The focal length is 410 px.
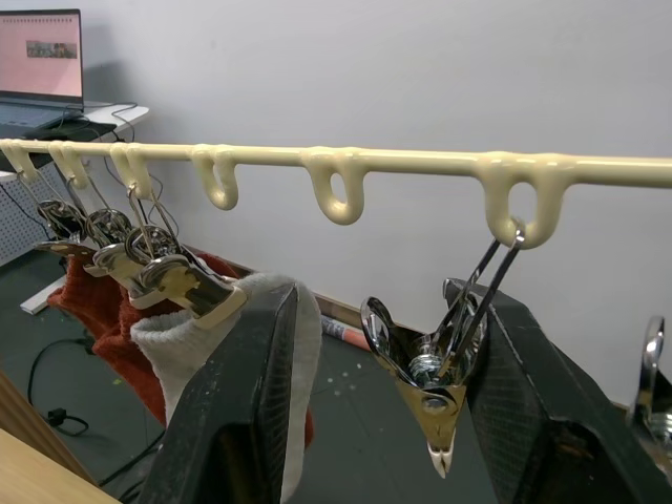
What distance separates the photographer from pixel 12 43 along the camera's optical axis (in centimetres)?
100.1

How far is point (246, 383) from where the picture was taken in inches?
2.54

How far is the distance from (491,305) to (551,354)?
1.4 cm

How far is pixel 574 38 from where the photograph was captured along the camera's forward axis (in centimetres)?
64.2

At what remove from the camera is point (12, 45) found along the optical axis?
100.2 cm

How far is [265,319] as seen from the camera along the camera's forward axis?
79mm

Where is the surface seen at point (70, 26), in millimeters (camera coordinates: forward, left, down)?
(943, 629, -525)

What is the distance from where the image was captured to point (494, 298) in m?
0.08

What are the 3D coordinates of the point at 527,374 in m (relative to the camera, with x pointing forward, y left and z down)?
(0.064, -0.030, 0.020)

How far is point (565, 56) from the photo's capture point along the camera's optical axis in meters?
0.66

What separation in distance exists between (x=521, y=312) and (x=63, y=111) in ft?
3.88

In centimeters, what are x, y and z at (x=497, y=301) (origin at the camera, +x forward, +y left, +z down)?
(7.8, -3.1, 1.0)

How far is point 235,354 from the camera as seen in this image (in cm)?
7.1

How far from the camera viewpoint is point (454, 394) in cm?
8.6

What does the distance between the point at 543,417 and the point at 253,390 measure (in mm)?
43
